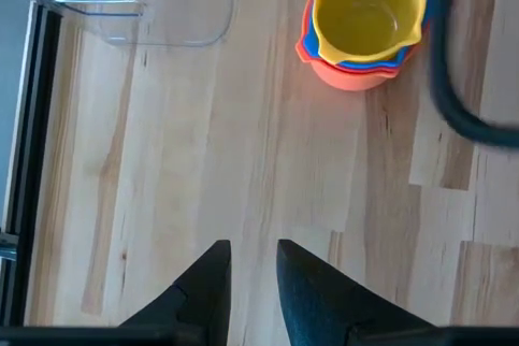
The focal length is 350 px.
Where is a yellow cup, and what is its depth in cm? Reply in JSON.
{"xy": [365, 28], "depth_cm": 25.9}
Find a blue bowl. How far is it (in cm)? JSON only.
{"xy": [311, 41], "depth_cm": 25.1}
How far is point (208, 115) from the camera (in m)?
0.332
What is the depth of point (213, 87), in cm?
33.1
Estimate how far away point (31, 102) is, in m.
0.364
